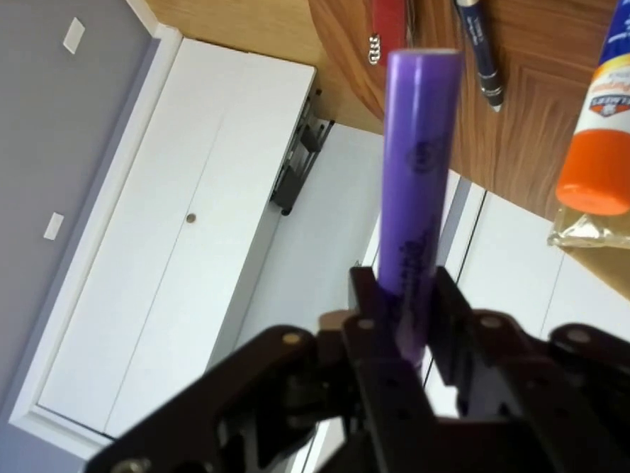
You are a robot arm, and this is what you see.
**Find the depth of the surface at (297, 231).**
I'd estimate 109.6 in.

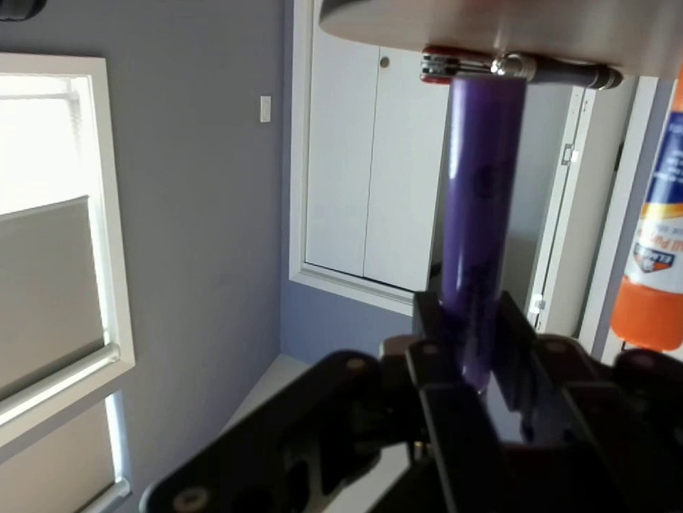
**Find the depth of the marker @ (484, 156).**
I'd estimate 4.8 in.

